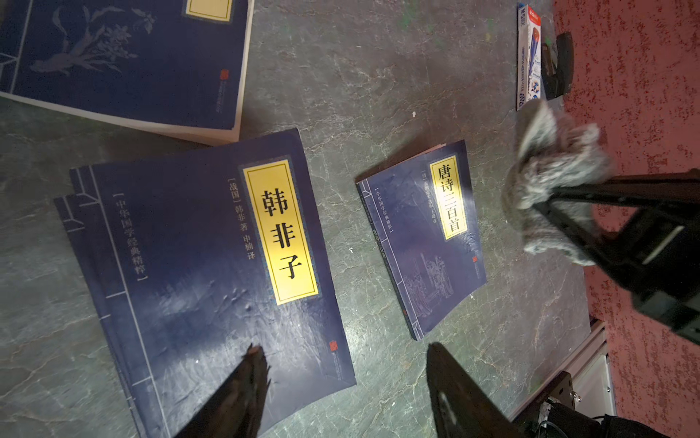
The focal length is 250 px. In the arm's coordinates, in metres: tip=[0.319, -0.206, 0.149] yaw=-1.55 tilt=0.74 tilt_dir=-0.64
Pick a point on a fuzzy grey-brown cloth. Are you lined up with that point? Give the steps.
Fuzzy grey-brown cloth: pixel (560, 156)
Spot straight below the gripper: (284, 305)
Gap right in the image ≈ 0.164 m
Gap up in the image ≈ 0.097 m
Image right, in the arm's axes = (cos(yaw), sin(yaw)) = (cos(-1.55), sin(-1.55)) = (0.021, -1.000)
Image up, in the arm's axes = (-sin(yaw), cos(yaw)) = (1.000, 0.021)
Move = gap right × image right + gap up × image up = 0.164 × (0.021, -1.000) + 0.097 × (1.000, 0.021) = (0.100, -0.162) m
Target = tip + move = (0.319, -0.206) + (0.100, -0.162) = (0.419, -0.368) m
Distance to move = √(0.100² + (-0.162)²) = 0.190 m
Lined up (within 0.02 m)? 0.190 ≥ 0.02, so no
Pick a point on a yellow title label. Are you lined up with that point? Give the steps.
Yellow title label: pixel (268, 178)
Spot straight below the gripper: (284, 305)
Gap right in the image ≈ -0.016 m
Gap up in the image ≈ 0.079 m
Image right, in the arm's axes = (cos(yaw), sin(yaw)) = (cos(-1.55), sin(-1.55)) = (0.021, -1.000)
Image up, in the arm's axes = (-sin(yaw), cos(yaw)) = (1.000, 0.021)
Move = gap right × image right + gap up × image up = -0.016 × (0.021, -1.000) + 0.079 × (1.000, 0.021) = (0.079, 0.018) m
Target = tip + move = (0.319, -0.206) + (0.079, 0.018) = (0.398, -0.188) m
Distance to move = √(0.079² + 0.018²) = 0.081 m
Lined up (within 0.02 m)? 0.081 ≥ 0.02, so no
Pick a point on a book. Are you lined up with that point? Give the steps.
Book: pixel (416, 198)
Spot straight below the gripper: (284, 305)
Gap right in the image ≈ 0.162 m
Gap up in the image ≈ 0.089 m
Image right, in the arm's axes = (cos(yaw), sin(yaw)) = (cos(-1.55), sin(-1.55)) = (0.021, -1.000)
Image up, in the arm's axes = (-sin(yaw), cos(yaw)) = (1.000, 0.021)
Move = gap right × image right + gap up × image up = 0.162 × (0.021, -1.000) + 0.089 × (1.000, 0.021) = (0.092, -0.160) m
Target = tip + move = (0.319, -0.206) + (0.092, -0.160) = (0.411, -0.366) m
Distance to move = √(0.092² + (-0.160)²) = 0.185 m
Lined up (within 0.02 m)? 0.185 ≥ 0.02, so no
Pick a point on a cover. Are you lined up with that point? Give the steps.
Cover: pixel (139, 60)
Spot straight below the gripper: (284, 305)
Gap right in the image ≈ -0.094 m
Gap up in the image ≈ 0.155 m
Image right, in the arm's axes = (cos(yaw), sin(yaw)) = (cos(-1.55), sin(-1.55)) = (0.021, -1.000)
Image up, in the arm's axes = (-sin(yaw), cos(yaw)) = (1.000, 0.021)
Move = gap right × image right + gap up × image up = -0.094 × (0.021, -1.000) + 0.155 × (1.000, 0.021) = (0.153, 0.097) m
Target = tip + move = (0.319, -0.206) + (0.153, 0.097) = (0.472, -0.109) m
Distance to move = √(0.153² + 0.097²) = 0.181 m
Lined up (within 0.02 m)? 0.181 ≥ 0.02, so no
